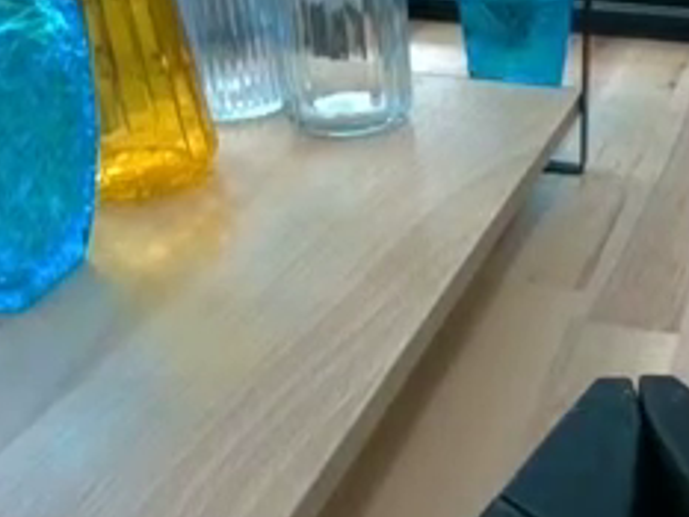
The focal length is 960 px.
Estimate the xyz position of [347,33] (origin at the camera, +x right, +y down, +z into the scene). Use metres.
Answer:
(0.003, -0.099, 0.433)

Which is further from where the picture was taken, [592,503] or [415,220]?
[415,220]

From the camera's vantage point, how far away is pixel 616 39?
2.246 ft

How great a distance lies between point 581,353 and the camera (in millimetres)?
359

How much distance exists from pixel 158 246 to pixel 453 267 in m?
0.111

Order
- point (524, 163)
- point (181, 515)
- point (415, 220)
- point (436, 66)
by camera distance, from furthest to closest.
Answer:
point (436, 66) → point (524, 163) → point (415, 220) → point (181, 515)

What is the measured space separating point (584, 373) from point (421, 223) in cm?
8.5

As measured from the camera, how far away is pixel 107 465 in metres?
0.270

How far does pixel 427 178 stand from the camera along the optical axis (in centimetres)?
40.7

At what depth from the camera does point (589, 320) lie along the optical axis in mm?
379

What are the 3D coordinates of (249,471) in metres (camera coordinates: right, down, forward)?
(-0.023, 0.056, 0.262)

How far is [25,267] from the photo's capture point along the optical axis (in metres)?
0.337

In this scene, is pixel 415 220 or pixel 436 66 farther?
pixel 436 66

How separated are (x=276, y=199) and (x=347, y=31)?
3.44 inches

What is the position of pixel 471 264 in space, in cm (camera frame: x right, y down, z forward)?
(4.7, 0.2, 35.1)

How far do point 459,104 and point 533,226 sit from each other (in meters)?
0.073

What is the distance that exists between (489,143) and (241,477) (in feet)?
0.736

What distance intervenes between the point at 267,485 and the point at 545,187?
0.909ft

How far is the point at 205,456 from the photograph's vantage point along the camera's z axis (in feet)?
0.882

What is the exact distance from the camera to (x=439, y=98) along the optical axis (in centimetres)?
48.6

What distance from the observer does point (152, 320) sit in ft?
1.090

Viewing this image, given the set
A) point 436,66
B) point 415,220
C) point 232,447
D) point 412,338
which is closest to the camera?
point 232,447

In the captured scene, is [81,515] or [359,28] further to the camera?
[359,28]
